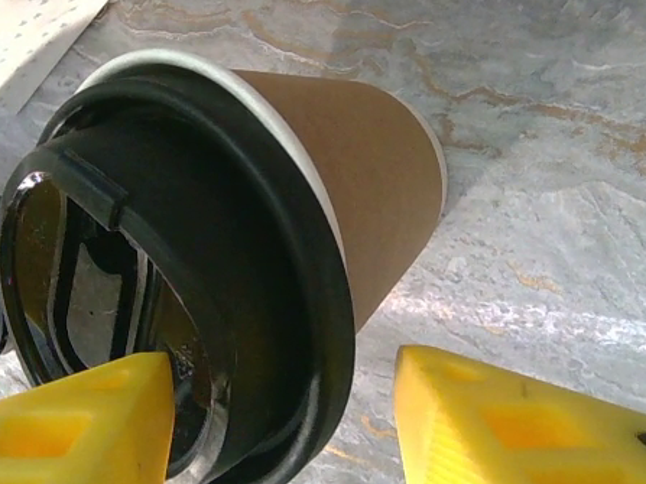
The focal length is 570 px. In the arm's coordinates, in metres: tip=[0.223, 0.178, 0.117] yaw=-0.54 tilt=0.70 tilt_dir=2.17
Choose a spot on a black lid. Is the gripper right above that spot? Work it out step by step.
Black lid: at (165, 227)
Spot straight below the gripper: (284, 376)
Offset right in the image ≈ -0.012 m
Offset up in the image ≈ 0.028 m
Image right, in the arm's axes = (cos(yaw), sin(yaw)) = (cos(-0.54), sin(-0.54)) = (0.858, -0.514)
Image up, in the arm's axes = (-sin(yaw), cos(yaw)) = (0.514, 0.858)
Move = offset right × image right + offset up × image up = -0.012 × (0.858, -0.514) + 0.028 × (0.514, 0.858) = (0.004, 0.030) m
New position = tip + move = (0.223, 0.178) + (0.004, 0.030) = (0.227, 0.208) m
Length of the move = √(0.004² + 0.030²) = 0.030 m
Lined up (within 0.02 m)? 0.030 ≥ 0.02, so no
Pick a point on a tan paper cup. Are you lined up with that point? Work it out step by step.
Tan paper cup: at (367, 155)
Spot straight below the gripper: (284, 376)
Offset right in the image ≈ -0.007 m, ignoring height (the point only appears right of the landing spot because of the viewpoint)
Offset up in the image ≈ 0.032 m
Image right, in the arm's axes = (cos(yaw), sin(yaw)) = (cos(-0.54), sin(-0.54)) = (0.858, -0.514)
Image up, in the arm's axes = (-sin(yaw), cos(yaw)) = (0.514, 0.858)
Move = offset right × image right + offset up × image up = -0.007 × (0.858, -0.514) + 0.032 × (0.514, 0.858) = (0.010, 0.031) m
New position = tip + move = (0.223, 0.178) + (0.010, 0.031) = (0.233, 0.209) m
Length of the move = √(0.010² + 0.031²) = 0.033 m
Lined up (within 0.02 m)? 0.033 ≥ 0.02, so no
